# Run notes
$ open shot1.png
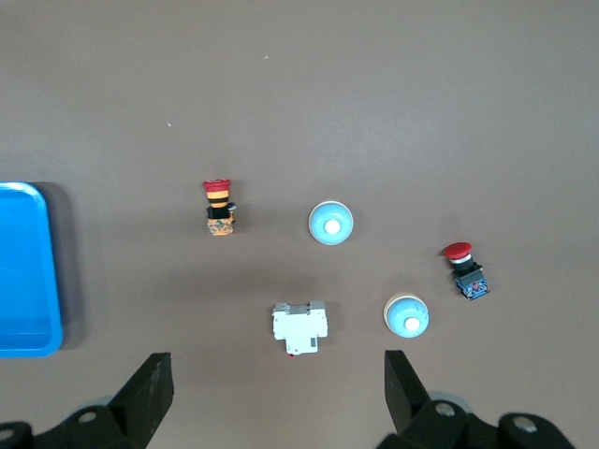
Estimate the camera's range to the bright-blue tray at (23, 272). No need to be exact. The camera sees the bright-blue tray at (23, 272) at a depth of 55 centimeters.
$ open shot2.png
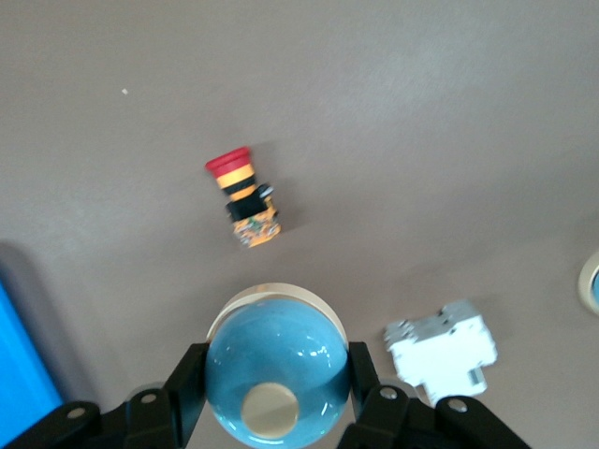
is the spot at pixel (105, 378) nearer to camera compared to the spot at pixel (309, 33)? No
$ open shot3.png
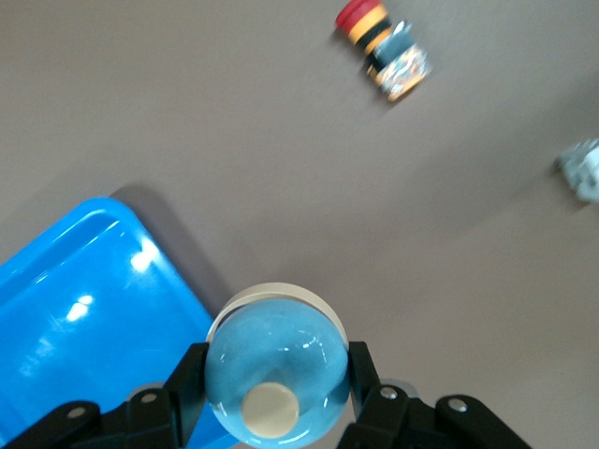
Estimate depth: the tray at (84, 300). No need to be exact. The range from the camera to the tray at (84, 300) is 36 centimeters.
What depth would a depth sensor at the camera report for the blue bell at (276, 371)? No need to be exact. The z-distance from the camera to the blue bell at (276, 371) is 12 centimeters.
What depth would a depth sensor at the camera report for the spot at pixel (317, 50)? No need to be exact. The picture puts the spot at pixel (317, 50) at a depth of 30 centimeters.
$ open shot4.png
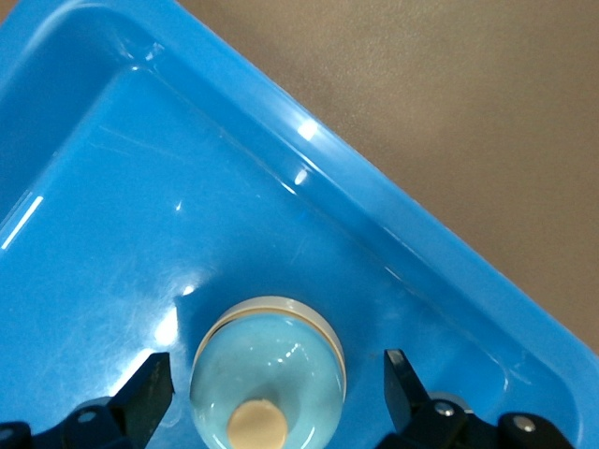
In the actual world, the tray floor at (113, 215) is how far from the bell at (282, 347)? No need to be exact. Measured point to point, the tray floor at (113, 215) and the bell at (282, 347) are 9 centimeters apart.
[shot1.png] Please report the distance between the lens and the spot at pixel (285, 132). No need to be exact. The camera's distance to the spot at pixel (285, 132) comes out to 52 centimeters.
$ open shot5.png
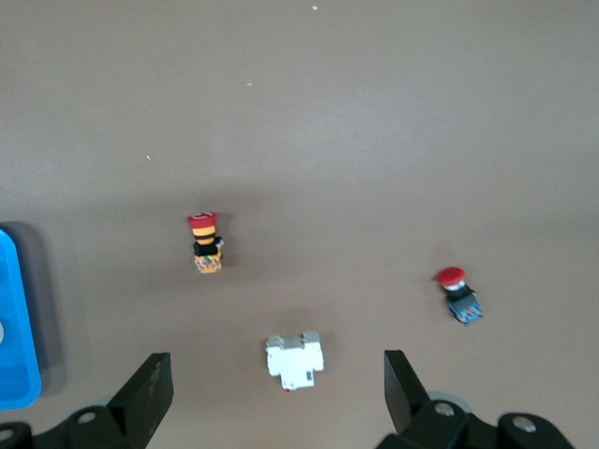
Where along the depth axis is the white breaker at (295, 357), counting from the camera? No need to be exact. The camera sees the white breaker at (295, 357) at a depth of 51 centimeters.
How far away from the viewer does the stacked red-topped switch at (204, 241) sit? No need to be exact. The camera's distance to the stacked red-topped switch at (204, 241) comes out to 48 centimeters.
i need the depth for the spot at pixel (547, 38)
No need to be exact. Seen from the camera, the spot at pixel (547, 38) lies at a depth of 48 centimeters.
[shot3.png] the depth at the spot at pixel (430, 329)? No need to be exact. From where the picture was taken, the spot at pixel (430, 329) is about 34 centimeters away.
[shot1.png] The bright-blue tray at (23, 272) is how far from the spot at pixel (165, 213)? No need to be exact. The vector from the spot at pixel (165, 213) to the bright-blue tray at (23, 272) has a length of 24 centimeters.
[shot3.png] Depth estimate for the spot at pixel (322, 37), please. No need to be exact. The z-distance from the camera to the spot at pixel (322, 37) is 30 centimeters.
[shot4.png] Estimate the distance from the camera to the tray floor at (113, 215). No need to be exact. Seen from the camera, the tray floor at (113, 215) lies at a depth of 16 centimeters.
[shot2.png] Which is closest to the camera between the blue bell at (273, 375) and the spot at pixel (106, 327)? Depth-wise, of the blue bell at (273, 375) and the spot at pixel (106, 327), the nearer is the blue bell at (273, 375).
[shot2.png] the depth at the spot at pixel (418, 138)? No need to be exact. The spot at pixel (418, 138) sits 29 centimeters from the camera.
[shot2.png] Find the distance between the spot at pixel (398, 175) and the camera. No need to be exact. Seen from the camera, the spot at pixel (398, 175) lies at a depth of 30 centimeters.
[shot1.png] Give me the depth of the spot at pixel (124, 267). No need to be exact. The camera sees the spot at pixel (124, 267) at a depth of 55 centimeters.
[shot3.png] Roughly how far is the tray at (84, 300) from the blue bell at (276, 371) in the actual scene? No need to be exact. The real-world distance between the tray at (84, 300) and the blue bell at (276, 371) is approximately 32 centimeters.
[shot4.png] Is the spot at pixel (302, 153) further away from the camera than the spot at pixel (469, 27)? No
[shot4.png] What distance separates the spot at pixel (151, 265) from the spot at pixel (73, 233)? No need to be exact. The distance of the spot at pixel (151, 265) from the spot at pixel (73, 233) is about 4 centimeters.
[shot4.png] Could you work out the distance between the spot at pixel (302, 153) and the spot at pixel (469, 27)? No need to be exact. The 3D distance between the spot at pixel (302, 153) and the spot at pixel (469, 27) comes to 9 centimeters.
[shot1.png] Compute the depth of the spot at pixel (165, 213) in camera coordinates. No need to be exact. Along the camera's viewing axis, the spot at pixel (165, 213) is 54 centimeters out.
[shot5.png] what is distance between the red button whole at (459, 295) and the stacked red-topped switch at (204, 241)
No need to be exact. The 3D distance between the red button whole at (459, 295) and the stacked red-topped switch at (204, 241) comes to 36 centimeters.
